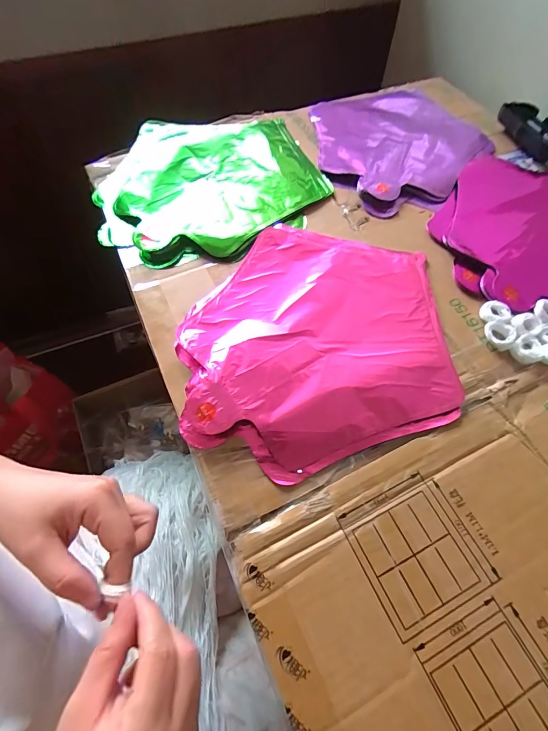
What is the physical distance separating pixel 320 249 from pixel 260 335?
0.12 metres

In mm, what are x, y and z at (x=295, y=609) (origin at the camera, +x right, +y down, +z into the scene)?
(14, 161, 232)

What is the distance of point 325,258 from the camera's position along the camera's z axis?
1.192 feet

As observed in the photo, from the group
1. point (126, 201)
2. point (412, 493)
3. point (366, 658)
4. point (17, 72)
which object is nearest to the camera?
point (366, 658)

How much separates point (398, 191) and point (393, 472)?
13.08 inches

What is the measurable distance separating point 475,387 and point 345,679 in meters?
0.23

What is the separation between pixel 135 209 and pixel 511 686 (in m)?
0.51

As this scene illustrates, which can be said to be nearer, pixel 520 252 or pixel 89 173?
pixel 520 252

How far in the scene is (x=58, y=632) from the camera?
27.7 cm

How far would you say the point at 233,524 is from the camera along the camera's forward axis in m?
0.26

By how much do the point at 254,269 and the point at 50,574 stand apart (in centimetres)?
28.7

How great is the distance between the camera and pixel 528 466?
10.68 inches

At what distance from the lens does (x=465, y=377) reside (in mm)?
310

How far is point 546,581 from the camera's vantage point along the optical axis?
23.8cm

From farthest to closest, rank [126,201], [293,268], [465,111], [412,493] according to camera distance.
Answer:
[465,111]
[126,201]
[293,268]
[412,493]

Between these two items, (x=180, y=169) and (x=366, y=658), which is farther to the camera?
(x=180, y=169)

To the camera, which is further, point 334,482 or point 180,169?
point 180,169

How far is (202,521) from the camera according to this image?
417 mm

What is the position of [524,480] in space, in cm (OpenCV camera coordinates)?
(18.9, 8.7, 26.6)

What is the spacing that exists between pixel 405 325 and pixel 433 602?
215 mm

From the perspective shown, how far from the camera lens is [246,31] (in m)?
0.75

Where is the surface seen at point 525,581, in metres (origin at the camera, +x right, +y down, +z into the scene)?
(0.170, 0.146, 0.237)

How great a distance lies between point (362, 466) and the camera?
0.901 ft
